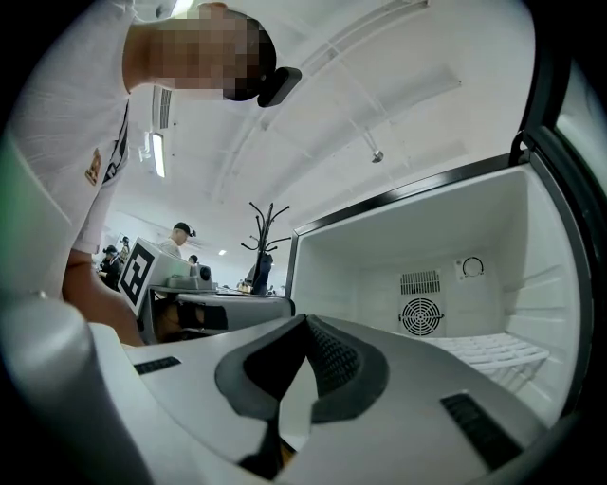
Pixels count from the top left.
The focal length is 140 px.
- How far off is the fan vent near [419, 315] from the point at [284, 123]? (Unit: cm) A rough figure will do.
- 334 centimeters
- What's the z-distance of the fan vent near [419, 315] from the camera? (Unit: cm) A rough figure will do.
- 29 centimeters
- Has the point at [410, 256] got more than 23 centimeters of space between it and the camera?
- yes
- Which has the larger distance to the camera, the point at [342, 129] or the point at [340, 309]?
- the point at [342, 129]
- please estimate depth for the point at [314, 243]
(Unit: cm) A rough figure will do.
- 35 centimeters
